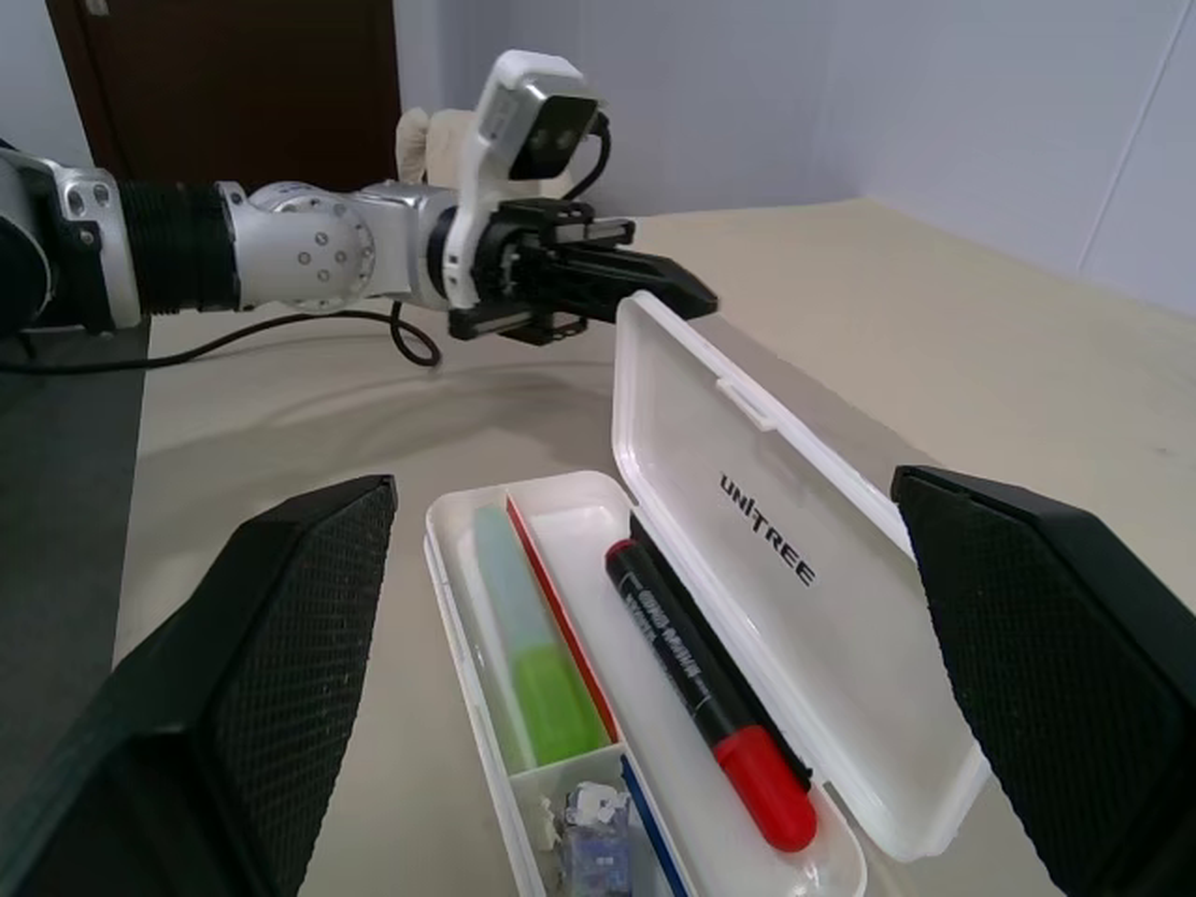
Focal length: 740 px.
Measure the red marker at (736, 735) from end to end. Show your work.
Real size ≈ 13.0 cm
Edge pixels: (618, 544), (804, 845)
Size in pixels = sqrt((804 - 618)^2 + (845 - 544)^2) = 354 px
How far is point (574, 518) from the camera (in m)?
0.354
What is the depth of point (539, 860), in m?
0.218
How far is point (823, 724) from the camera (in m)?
0.239
